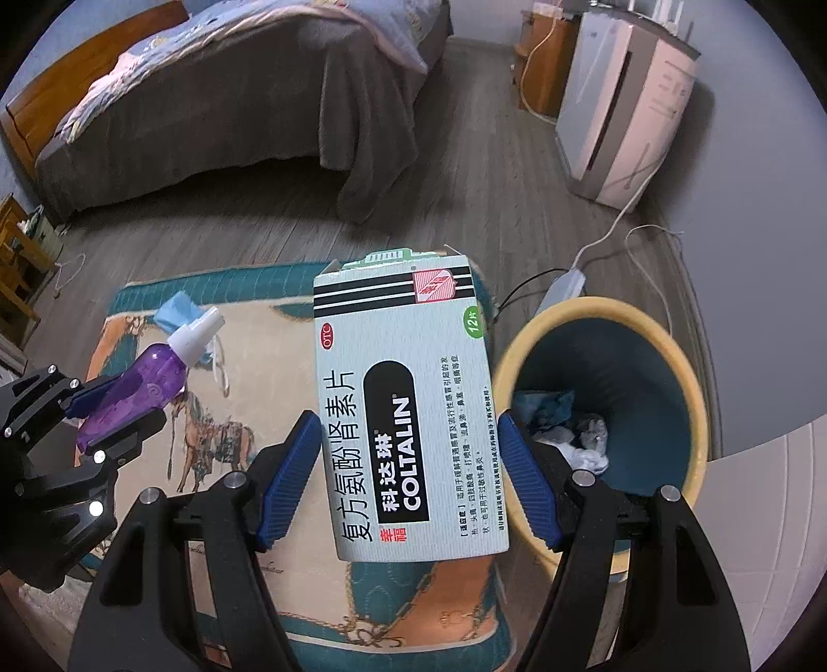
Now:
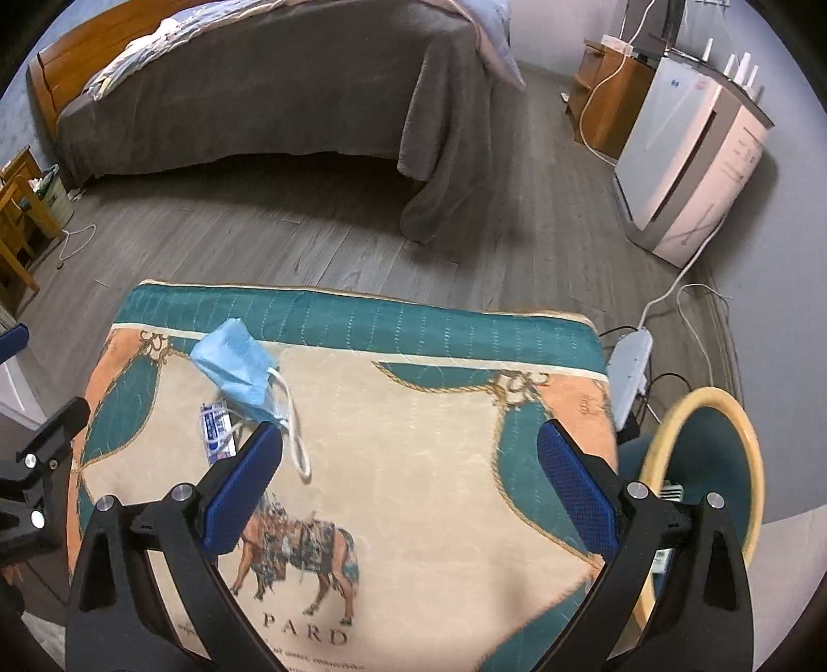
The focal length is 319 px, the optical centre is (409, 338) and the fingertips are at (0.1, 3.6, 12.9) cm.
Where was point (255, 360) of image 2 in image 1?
[194, 317]
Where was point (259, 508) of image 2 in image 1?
[197, 419]
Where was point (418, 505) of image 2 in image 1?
[299, 403]
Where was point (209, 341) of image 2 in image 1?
[164, 307]
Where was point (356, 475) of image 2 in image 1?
[258, 387]
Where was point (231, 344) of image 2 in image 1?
[178, 307]
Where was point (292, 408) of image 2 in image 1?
[219, 347]
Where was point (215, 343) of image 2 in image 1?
[167, 308]
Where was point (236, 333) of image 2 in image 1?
[181, 300]
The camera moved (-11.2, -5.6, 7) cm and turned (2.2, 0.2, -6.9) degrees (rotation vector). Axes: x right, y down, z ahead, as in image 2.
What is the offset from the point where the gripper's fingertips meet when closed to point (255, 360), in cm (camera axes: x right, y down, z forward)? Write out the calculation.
In image 1: (194, 317)
Lens distortion: too large to triangulate
Depth ≈ 21.1 cm
Right of the camera ≈ -11.1 cm
Down from the camera ≈ 1.6 cm
Offset = (right, down, depth) − fingertips = (-11.1, 1.6, 21.1) − (0.1, 3.6, 12.9) = (-11.2, -2.0, 8.2) cm
Between the fingers? no
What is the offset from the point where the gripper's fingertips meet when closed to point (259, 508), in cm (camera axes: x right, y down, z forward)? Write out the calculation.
In image 1: (197, 419)
Lens distortion: too large to triangulate
Depth ≈ 18.4 cm
Right of the camera ≈ -10.6 cm
Down from the camera ≈ 12.1 cm
Offset = (right, down, depth) − fingertips = (-10.6, 12.1, 18.4) − (0.1, 3.6, 12.9) = (-10.7, 8.5, 5.5) cm
Between the fingers? no
